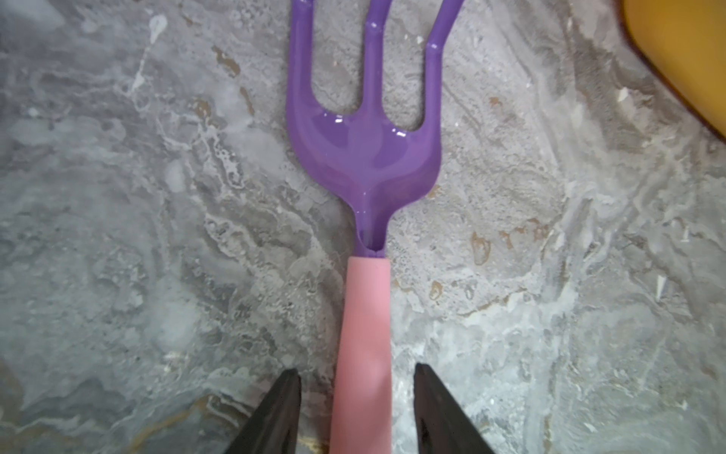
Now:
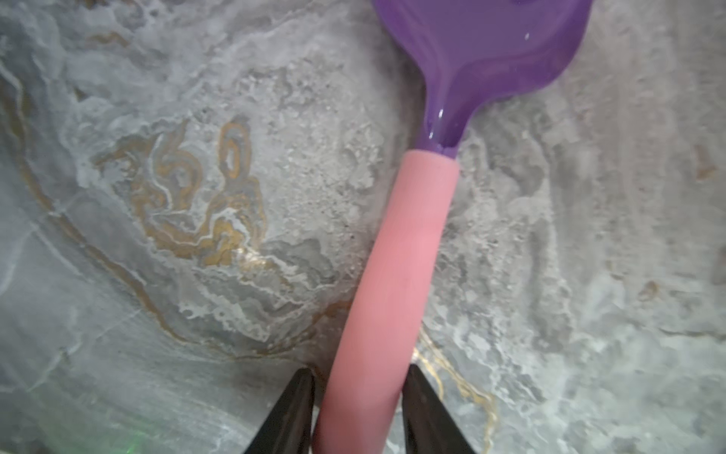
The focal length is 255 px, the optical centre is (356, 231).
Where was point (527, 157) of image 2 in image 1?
[290, 226]
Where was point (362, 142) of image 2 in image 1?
[116, 267]
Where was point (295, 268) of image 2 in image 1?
[77, 419]
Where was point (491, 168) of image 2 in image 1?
[261, 245]
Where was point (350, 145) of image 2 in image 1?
[104, 274]
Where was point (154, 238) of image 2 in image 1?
out of view
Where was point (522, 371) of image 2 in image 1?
hidden
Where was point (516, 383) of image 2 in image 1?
hidden
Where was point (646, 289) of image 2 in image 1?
[433, 288]
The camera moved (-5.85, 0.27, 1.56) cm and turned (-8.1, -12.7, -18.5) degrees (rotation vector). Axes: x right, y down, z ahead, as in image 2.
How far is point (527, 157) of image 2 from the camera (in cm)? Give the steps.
In image 1: (290, 226)
Lens distortion: small
Corrected for the turn = (290, 226) rotated by (8.1, 12.7, 18.5) degrees = (357, 179)
Parallax in x = 357 - 527 = -170 px
Pixels from centre = 357 - 356 = 1 px
Depth = (focal length · move right - pixels from centre · move ahead) / parallax = (255 · (-5.85) - 1 · 1.56) / (-170) = (-1491.75 - 1.56) / (-170) = -1493.31 / (-170) = 8.8 cm
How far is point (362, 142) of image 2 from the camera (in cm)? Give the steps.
In image 1: (116, 267)
Lens distortion: small
Corrected for the turn = (116, 267) rotated by (8.1, 12.7, 18.5) degrees = (209, 170)
Parallax in x = 209 - 362 = -153 px
Pixels from centre = 209 - 356 = -147 px
Depth = (focal length · move right - pixels from centre · move ahead) / parallax = (255 · (-5.85) - (-147) · 1.56) / (-153) = (-1491.75 - (-229.32)) / (-153) = -1262.43 / (-153) = 8.3 cm
